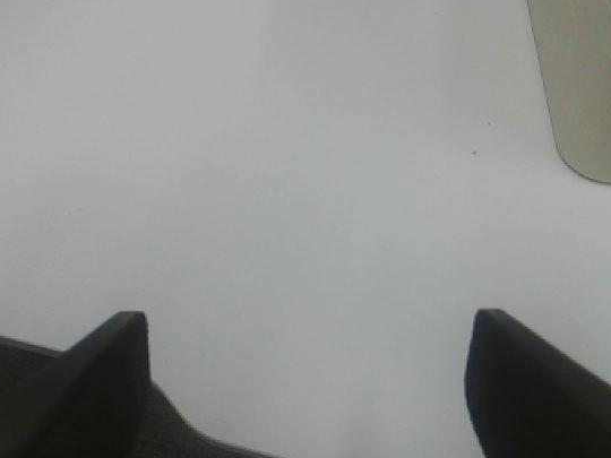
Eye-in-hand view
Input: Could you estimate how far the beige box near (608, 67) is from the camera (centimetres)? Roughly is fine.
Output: 35 cm.
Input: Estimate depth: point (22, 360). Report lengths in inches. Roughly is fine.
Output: 13 in.
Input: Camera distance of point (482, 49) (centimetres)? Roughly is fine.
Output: 46 cm.
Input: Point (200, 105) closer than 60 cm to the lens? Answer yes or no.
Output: Yes.
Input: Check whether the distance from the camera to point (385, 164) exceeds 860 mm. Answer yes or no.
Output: No.
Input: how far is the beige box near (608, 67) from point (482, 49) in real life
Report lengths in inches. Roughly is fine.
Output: 5 in.
